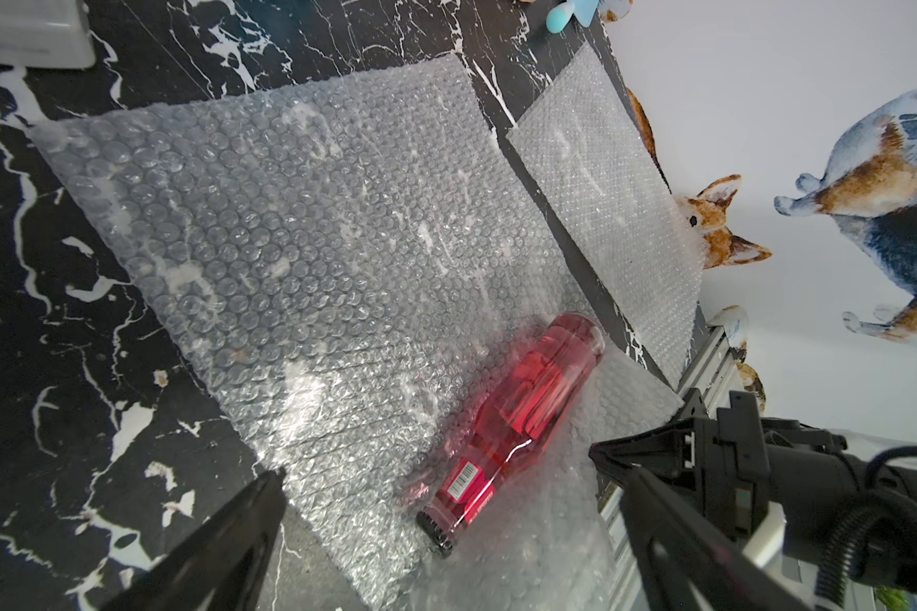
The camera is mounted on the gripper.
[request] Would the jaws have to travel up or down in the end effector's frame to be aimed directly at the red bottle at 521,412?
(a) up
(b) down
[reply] (b)
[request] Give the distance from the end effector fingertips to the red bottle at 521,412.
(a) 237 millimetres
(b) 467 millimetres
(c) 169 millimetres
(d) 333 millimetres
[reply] (c)
